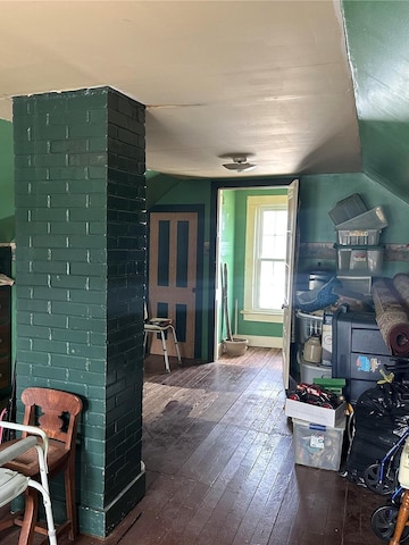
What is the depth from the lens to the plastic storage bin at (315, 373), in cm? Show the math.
Edges: (299, 371), (332, 376)
Physical size parallel to the image plane ≈ 27.8 cm
Apparent size = sqrt((332 - 299)^2 + (376 - 371)^2) = 33 px
Focal length ≈ 480 px
Distance = focal length * physical size / apparent size = 480 * 27.8 / 33 = 404.4 cm
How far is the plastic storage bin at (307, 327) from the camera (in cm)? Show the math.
Edges: (301, 311), (301, 344)
Physical size parallel to the image plane ≈ 30.5 cm
Apparent size = 344 - 311 = 33 px
Distance = focal length * physical size / apparent size = 480 * 30.5 / 33 = 443.6 cm
